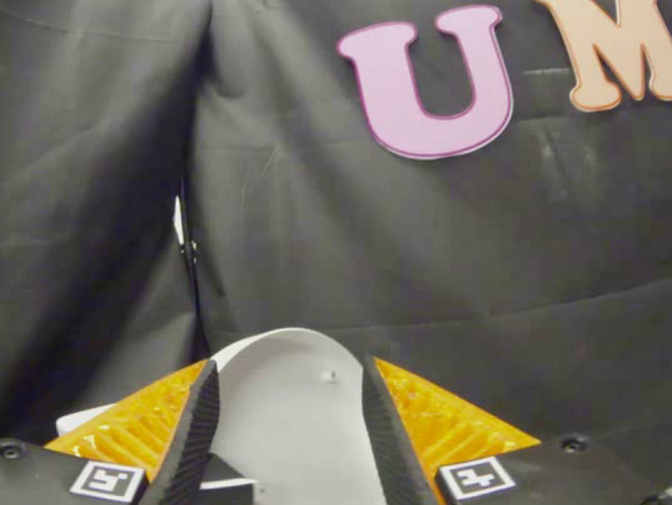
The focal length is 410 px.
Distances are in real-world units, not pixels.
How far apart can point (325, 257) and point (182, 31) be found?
57.3 centimetres

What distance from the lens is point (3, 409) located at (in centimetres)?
33.4

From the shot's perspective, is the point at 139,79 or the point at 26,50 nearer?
the point at 26,50

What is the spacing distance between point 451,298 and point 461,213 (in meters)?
0.159

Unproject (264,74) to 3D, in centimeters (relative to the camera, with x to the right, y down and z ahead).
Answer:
(-13.7, -40.1, 73.0)

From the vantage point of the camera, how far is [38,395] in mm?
389

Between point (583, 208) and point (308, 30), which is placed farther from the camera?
point (308, 30)

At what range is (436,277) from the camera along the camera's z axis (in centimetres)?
65.6

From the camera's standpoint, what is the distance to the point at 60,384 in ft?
1.408

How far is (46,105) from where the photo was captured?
1.391 feet

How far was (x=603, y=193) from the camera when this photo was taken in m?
0.578

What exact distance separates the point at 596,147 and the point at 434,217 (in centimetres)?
32.1

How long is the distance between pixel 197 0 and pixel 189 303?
0.733 m

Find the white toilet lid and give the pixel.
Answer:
[290, 440]

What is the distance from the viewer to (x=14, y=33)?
0.365m

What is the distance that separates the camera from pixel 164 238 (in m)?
0.680

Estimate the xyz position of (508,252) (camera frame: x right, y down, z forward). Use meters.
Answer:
(0.281, 0.006, 0.628)
